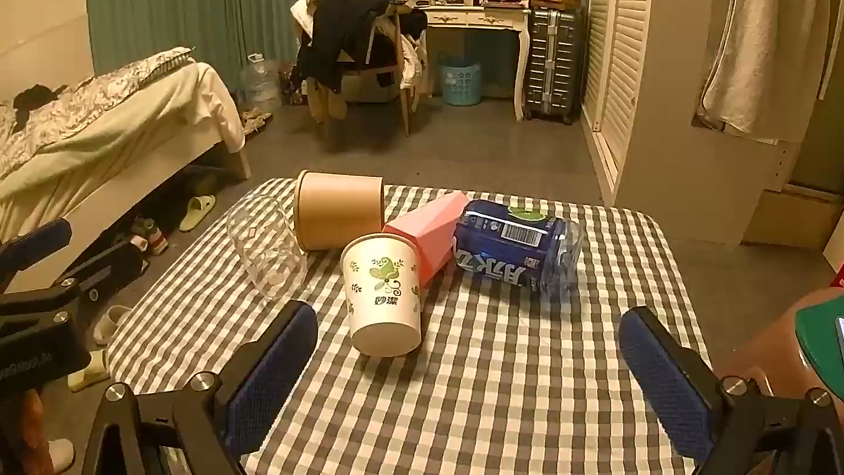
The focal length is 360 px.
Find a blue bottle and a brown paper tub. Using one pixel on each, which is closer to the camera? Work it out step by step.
Blue bottle: pixel (523, 247), depth ~ 29.9 cm
Brown paper tub: pixel (334, 207), depth ~ 33.3 cm
Compare the depths: 29.9 < 33.3
Answer: blue bottle
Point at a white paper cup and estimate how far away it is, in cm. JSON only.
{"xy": [380, 263], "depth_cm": 26.7}
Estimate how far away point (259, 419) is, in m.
0.064
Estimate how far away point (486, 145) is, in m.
1.902
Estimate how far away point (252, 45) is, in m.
2.833
